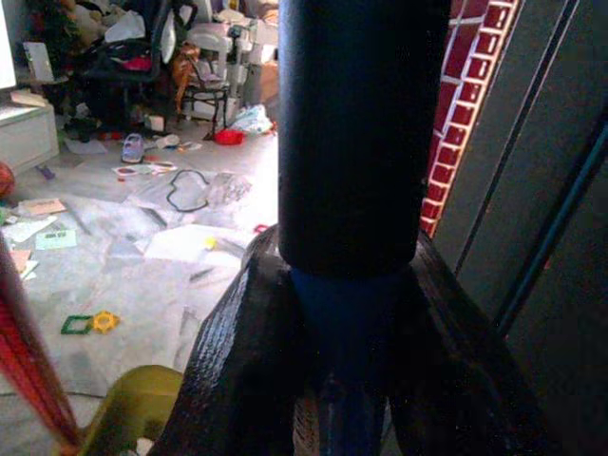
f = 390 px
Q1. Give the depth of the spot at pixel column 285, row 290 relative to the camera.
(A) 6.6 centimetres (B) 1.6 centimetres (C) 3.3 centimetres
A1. (A) 6.6 centimetres

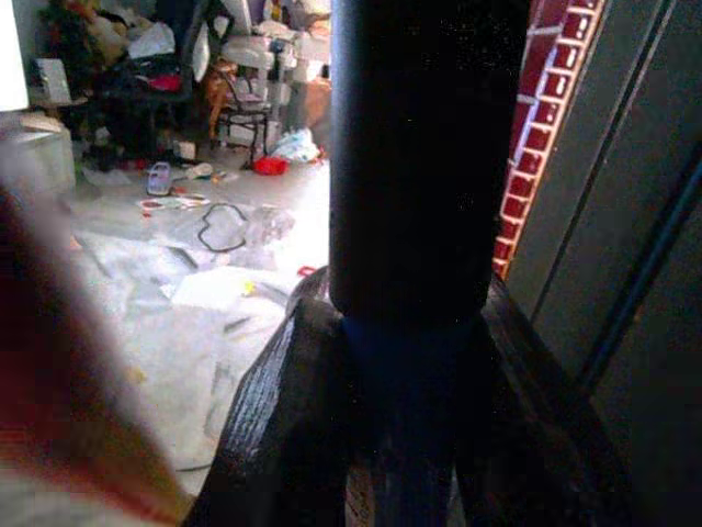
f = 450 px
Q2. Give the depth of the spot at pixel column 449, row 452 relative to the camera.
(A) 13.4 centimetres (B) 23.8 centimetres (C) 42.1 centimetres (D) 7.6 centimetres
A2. (D) 7.6 centimetres

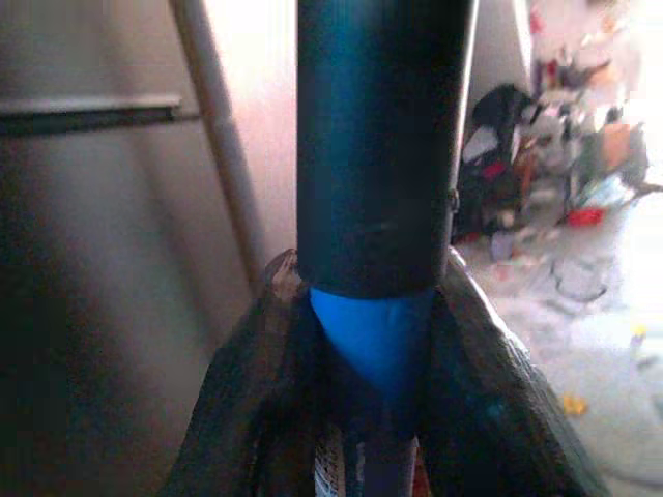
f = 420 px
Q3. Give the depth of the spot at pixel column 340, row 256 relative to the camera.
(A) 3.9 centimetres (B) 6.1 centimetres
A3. (B) 6.1 centimetres

